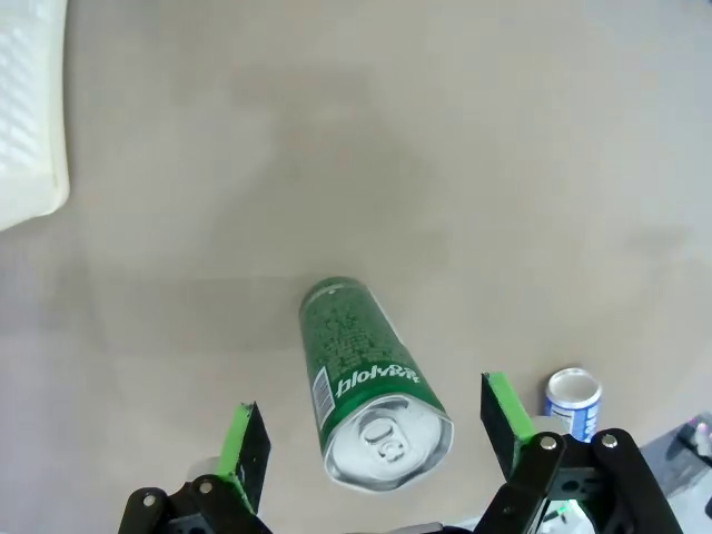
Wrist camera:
Let me check the distance from pixel (146, 146) to pixel (33, 190). Give it in m. Answer in JSON.
Answer:
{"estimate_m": 0.075}
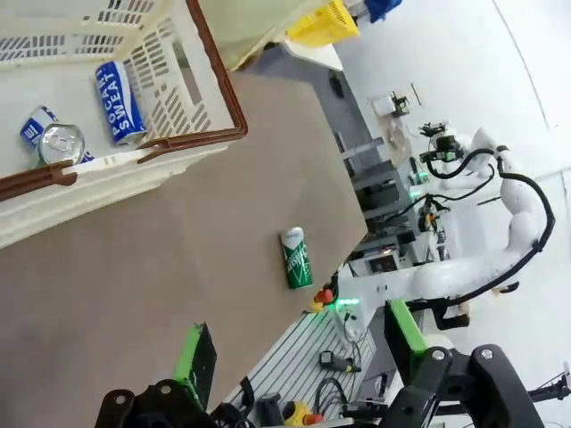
Let me check the distance from pixel (307, 267) to pixel (381, 218). Give it in m. Answer in JSON.
Answer:
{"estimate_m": 2.387}
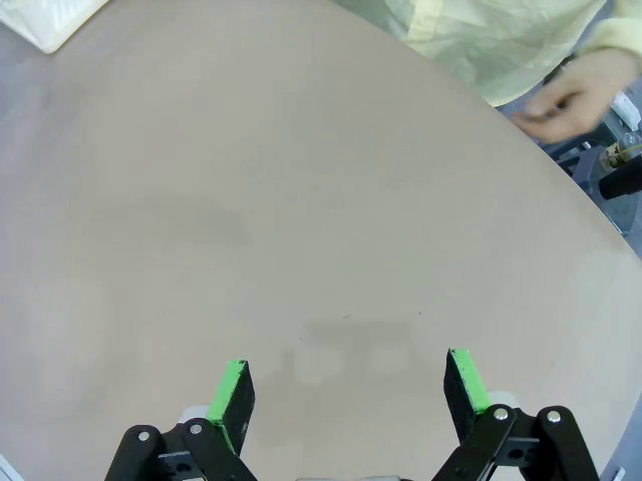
Let me check the distance from pixel (74, 393) to pixel (29, 380). Give it in m. Answer in JSON.
Answer:
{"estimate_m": 0.055}
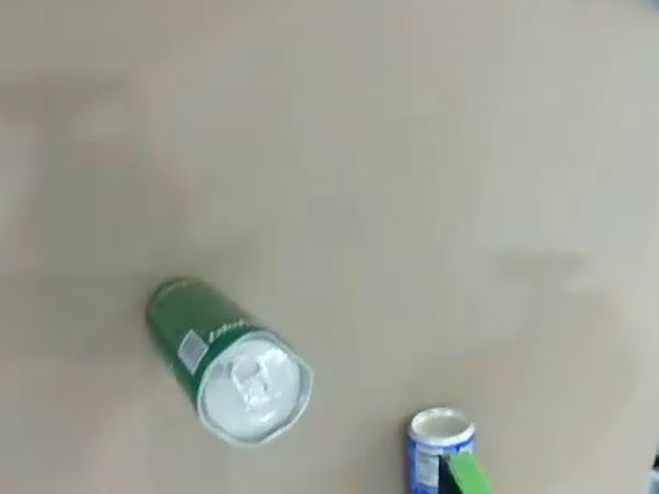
Let me check the distance from pixel (100, 92) to pixel (359, 212). Give it in m. Answer in JSON.
Answer:
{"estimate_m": 0.191}
